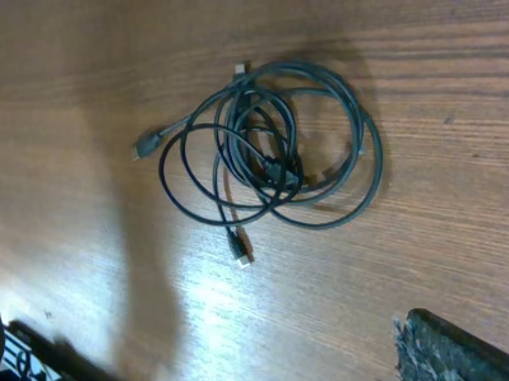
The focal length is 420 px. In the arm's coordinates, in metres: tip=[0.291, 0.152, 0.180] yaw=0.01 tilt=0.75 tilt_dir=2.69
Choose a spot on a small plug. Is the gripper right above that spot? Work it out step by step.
Small plug: pixel (151, 138)
Where the gripper would land: (417, 206)
Offset right in the picture ≈ -0.222 m
Offset up in the picture ≈ 0.033 m
Picture right, in the arm's axes = (cos(yaw), sin(yaw)) = (cos(0.01), sin(0.01)) = (1.000, 0.010)
Picture up, in the arm's axes = (-sin(yaw), cos(yaw)) = (-0.010, 1.000)
Move = offset right × picture right + offset up × picture up = -0.222 × (1.000, 0.010) + 0.033 × (-0.010, 1.000) = (-0.222, 0.031) m
Goal = tip + move = (0.291, 0.152) + (-0.222, 0.031) = (0.069, 0.183) m
Distance to move = √((-0.222)² + 0.031²) = 0.224 m
Lined up (within 0.02 m)? 0.224 ≥ 0.02, so no
